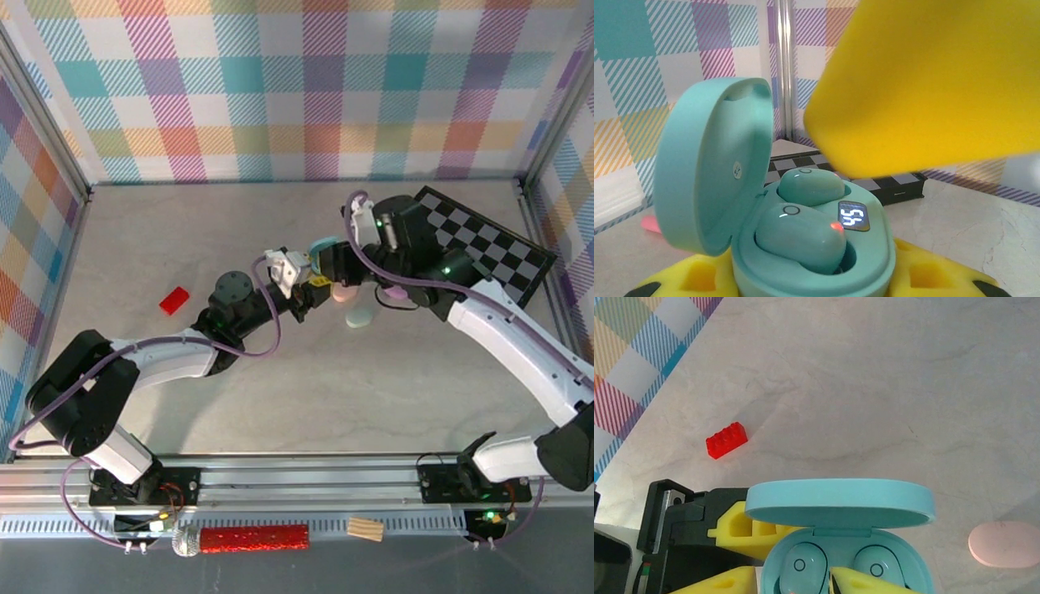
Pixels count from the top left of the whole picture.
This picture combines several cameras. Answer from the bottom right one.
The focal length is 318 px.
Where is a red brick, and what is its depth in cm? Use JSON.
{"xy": [727, 440], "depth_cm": 49.2}
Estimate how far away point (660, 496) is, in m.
0.153
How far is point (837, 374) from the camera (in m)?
0.479
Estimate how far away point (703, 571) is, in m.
0.146
